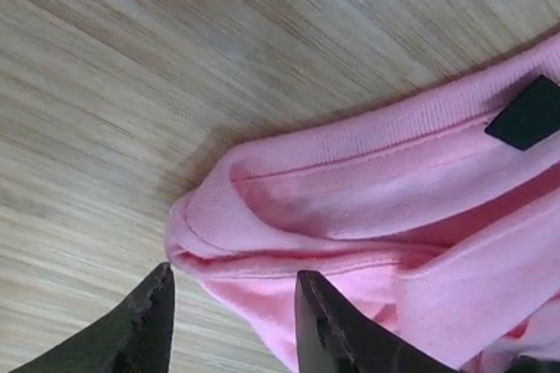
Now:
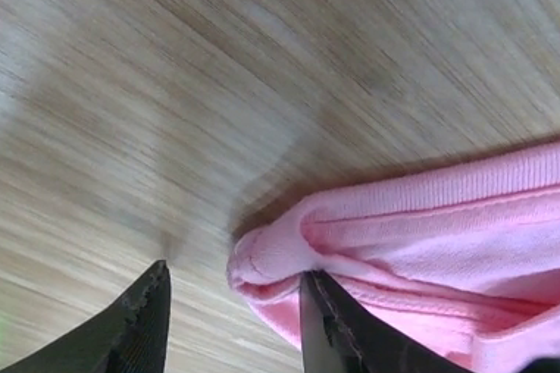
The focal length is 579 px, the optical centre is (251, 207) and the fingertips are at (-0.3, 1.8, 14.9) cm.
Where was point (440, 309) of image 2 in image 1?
[369, 260]
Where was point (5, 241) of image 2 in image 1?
out of view
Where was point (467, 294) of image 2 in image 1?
[392, 243]
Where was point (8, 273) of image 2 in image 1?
out of view
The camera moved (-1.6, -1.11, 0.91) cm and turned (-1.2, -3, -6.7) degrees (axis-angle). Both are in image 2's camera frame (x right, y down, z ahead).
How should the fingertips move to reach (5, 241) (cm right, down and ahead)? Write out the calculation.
Match in image 1: out of view, so can't triangulate
Depth ≈ 14.9 cm
Right of the camera = (x - centre x) × depth / focal length = (5 - 251) × 14.9 / 579 = -6.3 cm
Down from the camera = (y - centre y) × depth / focal length = (241 - 207) × 14.9 / 579 = 0.9 cm
From the fingertips = (right, down, depth) - fingertips = (-6.3, 0.9, 14.9) - (-0.3, 1.8, 14.9) = (-6.0, -0.9, 0.0) cm
Is that point where the fingertips would close? no
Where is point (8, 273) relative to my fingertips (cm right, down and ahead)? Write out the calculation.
Match in image 1: out of view, so can't triangulate
Depth ≈ 16.3 cm
Right of the camera = (x - centre x) × depth / focal length = (8 - 251) × 16.3 / 579 = -6.8 cm
Down from the camera = (y - centre y) × depth / focal length = (273 - 207) × 16.3 / 579 = 1.9 cm
From the fingertips = (right, down, depth) - fingertips = (-6.8, 1.9, 16.3) - (-0.3, 1.8, 14.9) = (-6.5, 0.1, 1.4) cm
Is that point where the fingertips would close? no
